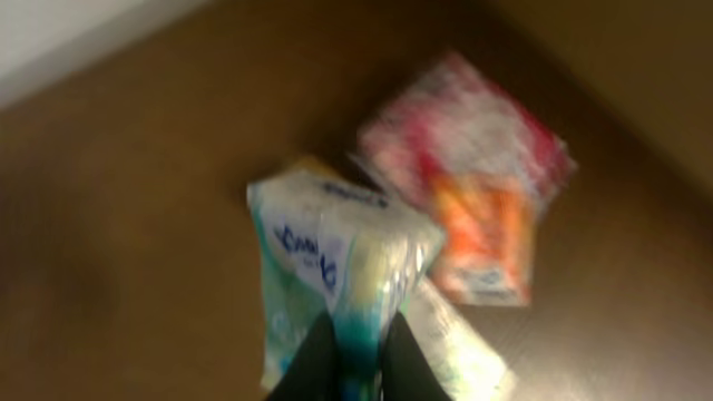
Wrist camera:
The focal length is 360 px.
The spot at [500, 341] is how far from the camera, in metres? 0.284 metres
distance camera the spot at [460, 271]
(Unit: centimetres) 23.8 centimetres
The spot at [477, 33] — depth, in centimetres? 40.3 centimetres
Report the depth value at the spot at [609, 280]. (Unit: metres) 0.331 metres
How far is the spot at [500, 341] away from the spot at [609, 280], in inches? 5.3 inches
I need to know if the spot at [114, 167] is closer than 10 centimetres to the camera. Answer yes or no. no
